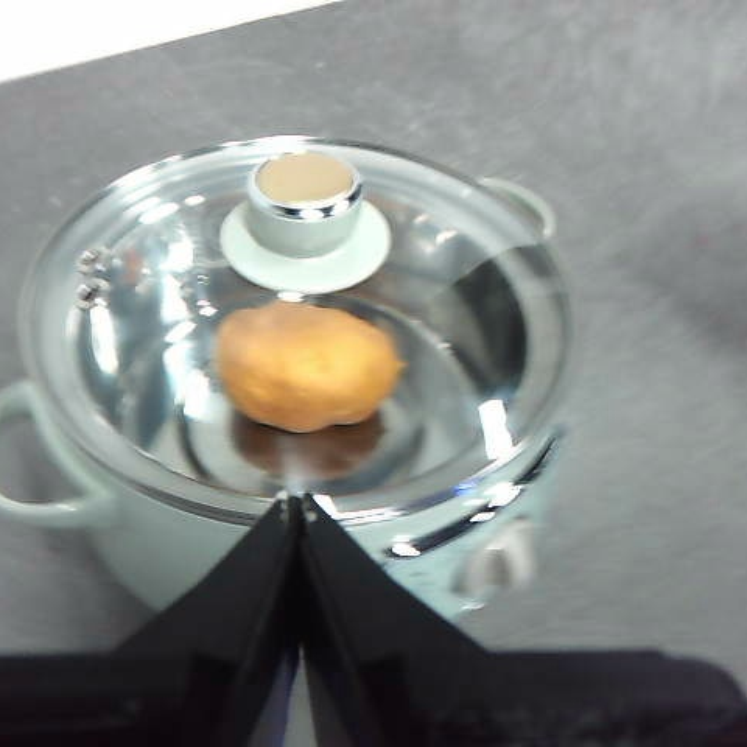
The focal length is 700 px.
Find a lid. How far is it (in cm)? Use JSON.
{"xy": [131, 291], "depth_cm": 36.0}
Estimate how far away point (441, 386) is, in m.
0.40
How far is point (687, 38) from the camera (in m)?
0.80
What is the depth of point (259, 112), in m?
0.69
